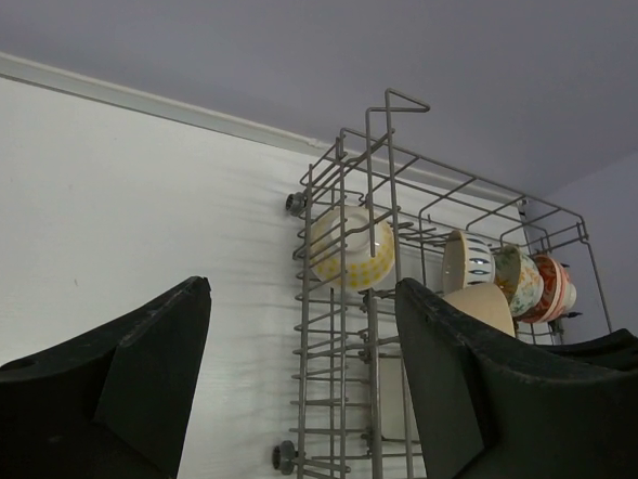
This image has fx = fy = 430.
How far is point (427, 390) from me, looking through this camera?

It's about 0.104 m away.

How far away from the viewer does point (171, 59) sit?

Depth: 0.539 m.

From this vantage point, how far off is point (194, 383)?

Estimated at 0.129 m.

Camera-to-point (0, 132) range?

0.485 m from the camera.

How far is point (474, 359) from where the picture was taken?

It's about 0.077 m away.

